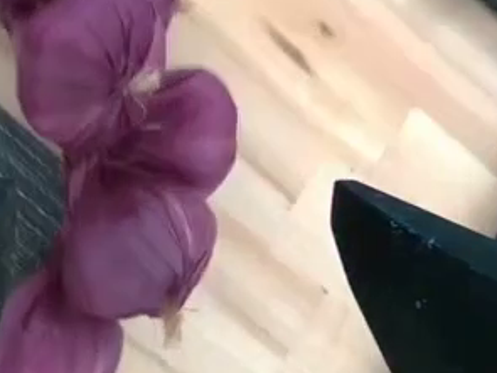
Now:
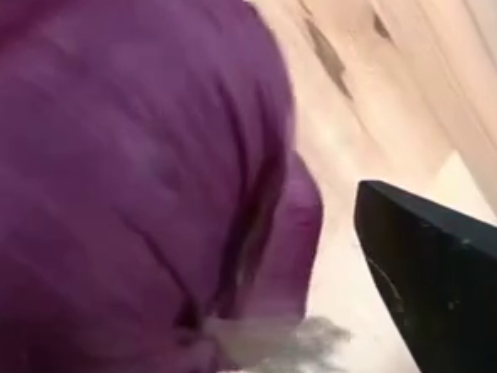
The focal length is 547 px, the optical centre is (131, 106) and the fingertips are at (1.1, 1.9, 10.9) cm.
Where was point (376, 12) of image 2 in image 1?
[322, 21]
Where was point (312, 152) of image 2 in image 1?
[291, 111]
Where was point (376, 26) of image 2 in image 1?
[323, 29]
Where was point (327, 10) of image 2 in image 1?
[283, 24]
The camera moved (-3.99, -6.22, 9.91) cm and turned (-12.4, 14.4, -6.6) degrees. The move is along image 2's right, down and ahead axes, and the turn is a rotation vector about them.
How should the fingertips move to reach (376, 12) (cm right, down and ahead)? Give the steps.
Same point in image 1: (322, 21)
Lens distortion: small
With the camera's turn undone = (322, 21) rotated by (12.4, -14.4, 6.6) degrees = (198, -83)
Shift in x = 198 - 376 = -178 px
Pixels from centre = 198 - 131 = 67 px
Depth = (focal length · move right - pixels from centre · move ahead) / shift = (547 · (-3.99) - 67 · 9.91) / (-178) = (-2182.53 - 663.97) / (-178) = -2846.5 / (-178) = 16.0 cm
Right of the camera = (x - centre x) · depth / focal length = (376 - 131) · 16.0 / 547 = 7.2 cm
Down from the camera = (y - centre y) · depth / focal length = (12 - 106) · 16.0 / 547 = -2.7 cm
From the fingertips = (right, down, depth) - fingertips = (7.2, -2.7, 16.0) - (1.1, 1.9, 10.9) = (6.1, -4.6, 5.1) cm
Between the fingers? no
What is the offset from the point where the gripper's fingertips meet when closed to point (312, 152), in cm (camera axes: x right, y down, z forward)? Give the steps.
Same point in image 1: (291, 111)
Lens distortion: small
With the camera's turn undone = (291, 111) rotated by (12.4, -14.4, 6.6) degrees = (156, 3)
Shift in x = 156 - 312 = -156 px
Pixels from centre = 156 - 131 = 25 px
Depth = (focal length · move right - pixels from centre · move ahead) / shift = (547 · (-3.99) - 25 · 9.91) / (-156) = (-2182.53 - 247.75) / (-156) = -2430.28 / (-156) = 15.6 cm
Right of the camera = (x - centre x) · depth / focal length = (312 - 131) · 15.6 / 547 = 5.2 cm
Down from the camera = (y - centre y) · depth / focal length = (152 - 106) · 15.6 / 547 = 1.3 cm
From the fingertips = (right, down, depth) - fingertips = (5.2, 1.3, 15.6) - (1.1, 1.9, 10.9) = (4.1, -0.6, 4.7) cm
Between the fingers? no
